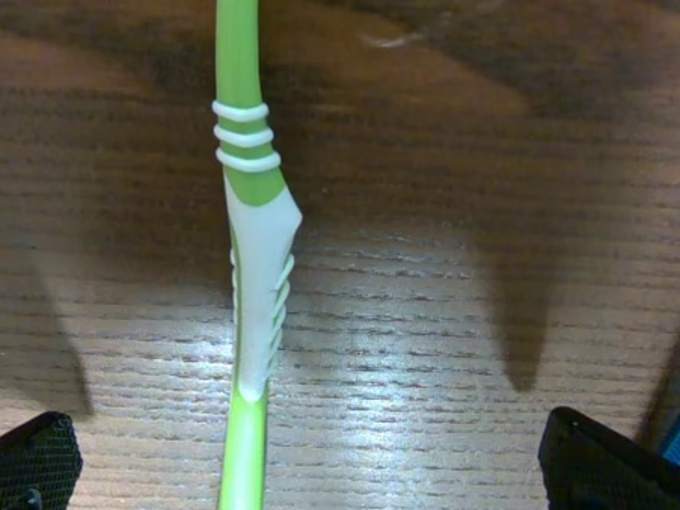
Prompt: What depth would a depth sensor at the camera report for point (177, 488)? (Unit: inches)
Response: 4.3 inches.

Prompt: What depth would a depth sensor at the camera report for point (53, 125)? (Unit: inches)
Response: 3.0 inches.

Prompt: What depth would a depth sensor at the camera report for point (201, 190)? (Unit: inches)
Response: 3.2 inches.

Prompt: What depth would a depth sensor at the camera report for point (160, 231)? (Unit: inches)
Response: 3.3 inches.

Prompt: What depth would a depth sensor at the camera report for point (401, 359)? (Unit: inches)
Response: 4.0 inches.

